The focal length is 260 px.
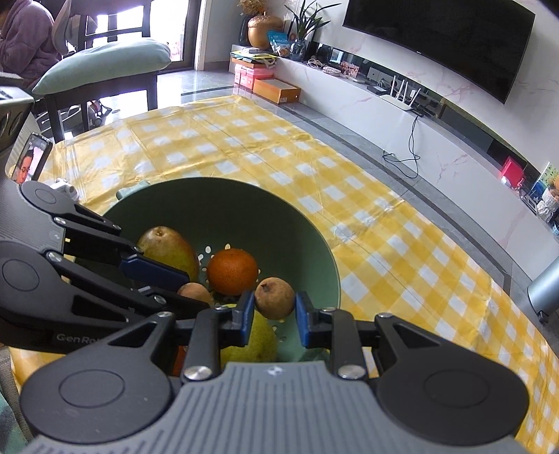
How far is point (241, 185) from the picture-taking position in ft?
0.770

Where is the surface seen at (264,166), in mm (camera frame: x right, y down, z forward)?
(-18, -107, 400)

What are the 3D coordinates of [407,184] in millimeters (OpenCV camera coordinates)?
(716, -273, 1284)

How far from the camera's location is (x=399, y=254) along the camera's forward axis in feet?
1.065

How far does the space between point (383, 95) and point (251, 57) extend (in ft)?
3.313

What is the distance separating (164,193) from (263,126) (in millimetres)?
340

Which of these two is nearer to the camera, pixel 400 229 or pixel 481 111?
pixel 400 229

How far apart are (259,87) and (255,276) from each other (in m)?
1.909

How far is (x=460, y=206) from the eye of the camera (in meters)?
1.247

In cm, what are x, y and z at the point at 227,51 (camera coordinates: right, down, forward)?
(-48.6, -184.5, 214.1)

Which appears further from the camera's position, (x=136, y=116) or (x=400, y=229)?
(x=136, y=116)

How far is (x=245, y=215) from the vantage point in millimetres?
247

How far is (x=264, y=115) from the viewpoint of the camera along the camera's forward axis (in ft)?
1.786

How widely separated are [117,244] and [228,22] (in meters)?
2.700

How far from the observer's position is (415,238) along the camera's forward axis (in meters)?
0.355

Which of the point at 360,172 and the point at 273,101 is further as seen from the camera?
the point at 273,101

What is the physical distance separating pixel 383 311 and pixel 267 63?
205.1cm

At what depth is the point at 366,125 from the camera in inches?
58.86

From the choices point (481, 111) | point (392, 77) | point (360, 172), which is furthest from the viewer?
point (392, 77)

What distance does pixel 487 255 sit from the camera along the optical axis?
1045 mm

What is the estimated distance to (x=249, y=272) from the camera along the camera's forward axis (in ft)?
0.743

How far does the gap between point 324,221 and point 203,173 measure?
185 millimetres

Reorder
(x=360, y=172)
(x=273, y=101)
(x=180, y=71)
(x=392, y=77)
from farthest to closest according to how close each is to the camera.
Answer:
(x=180, y=71)
(x=273, y=101)
(x=392, y=77)
(x=360, y=172)
